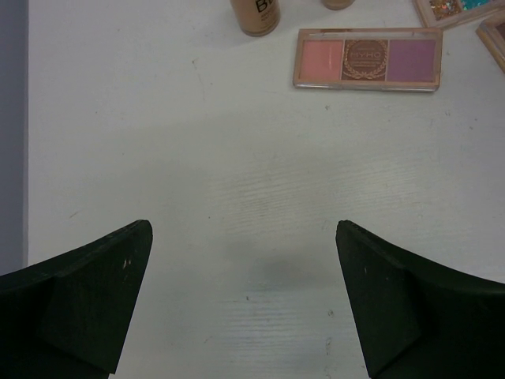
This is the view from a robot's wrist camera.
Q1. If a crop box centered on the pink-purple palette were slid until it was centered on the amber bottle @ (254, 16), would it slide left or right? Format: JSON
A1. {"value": "left"}

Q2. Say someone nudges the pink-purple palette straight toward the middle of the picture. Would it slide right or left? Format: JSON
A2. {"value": "left"}

